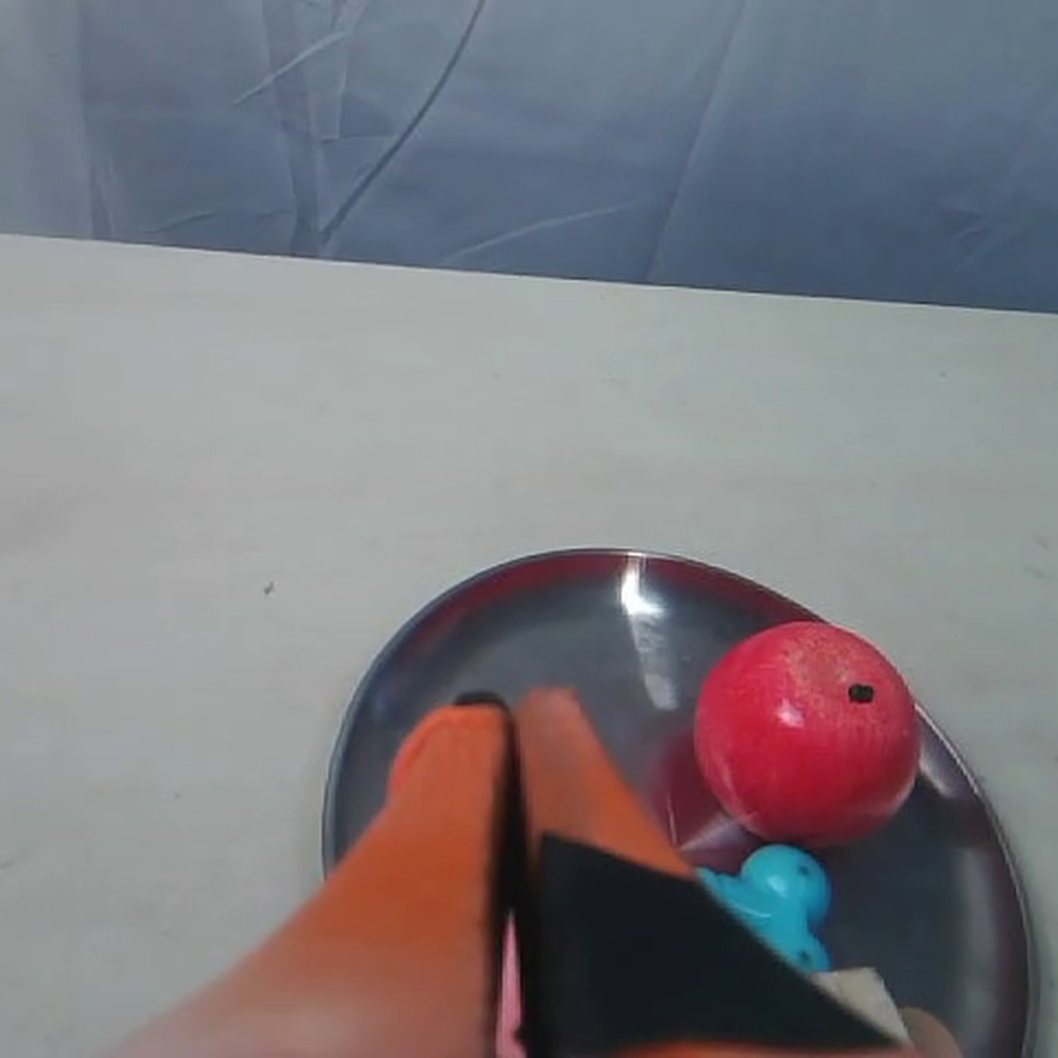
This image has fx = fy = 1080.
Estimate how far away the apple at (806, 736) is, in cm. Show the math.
Physical span ≈ 7.8 cm
Opposite edges: (731, 812), (885, 658)
Span in pixels = √((885 − 731)² + (812 − 658)²) = 218 px
Depth = focal length × physical span ÷ span in pixels = 1080 × 7.8 ÷ 218 = 38.6 cm
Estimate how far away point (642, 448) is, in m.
0.56
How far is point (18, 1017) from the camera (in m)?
0.31
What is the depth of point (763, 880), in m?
0.36
